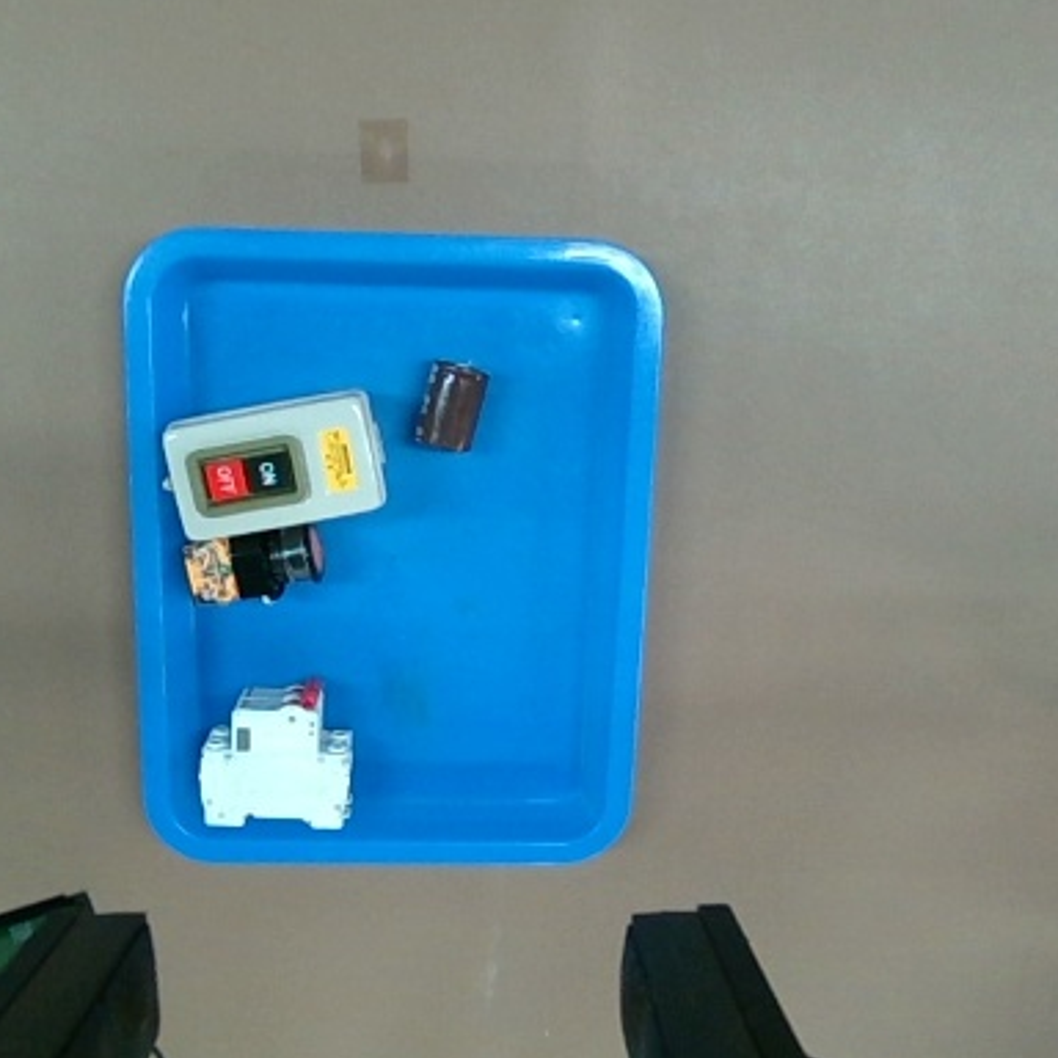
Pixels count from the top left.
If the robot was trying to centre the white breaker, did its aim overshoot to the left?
No.
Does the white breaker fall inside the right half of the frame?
No.
